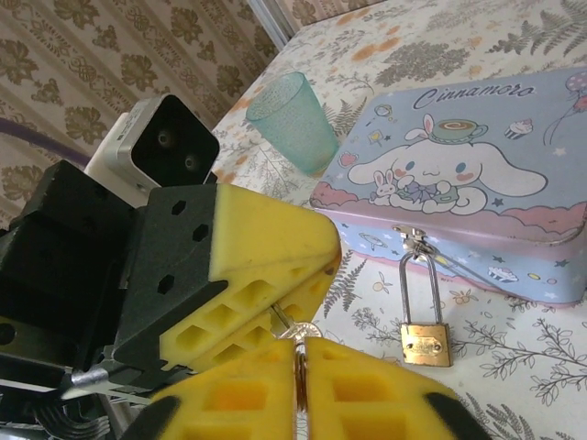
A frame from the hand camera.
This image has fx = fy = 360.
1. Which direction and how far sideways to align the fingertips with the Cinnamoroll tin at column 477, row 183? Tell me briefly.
Just about 10.5cm to the right.
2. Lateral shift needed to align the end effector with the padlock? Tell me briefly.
8.1cm to the right.
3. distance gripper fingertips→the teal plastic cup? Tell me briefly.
About 30.8cm.
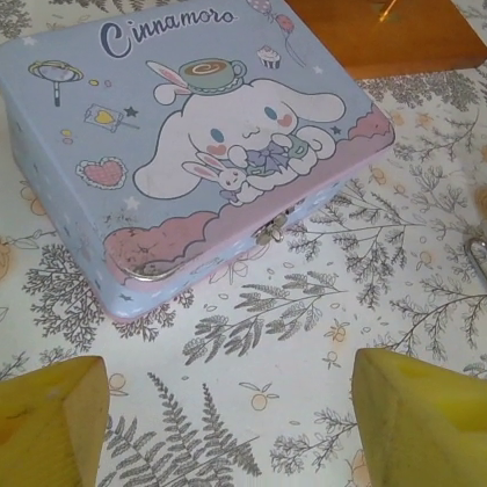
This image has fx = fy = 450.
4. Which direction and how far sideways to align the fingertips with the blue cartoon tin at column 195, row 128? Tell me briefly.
Just about 1.5cm to the left.
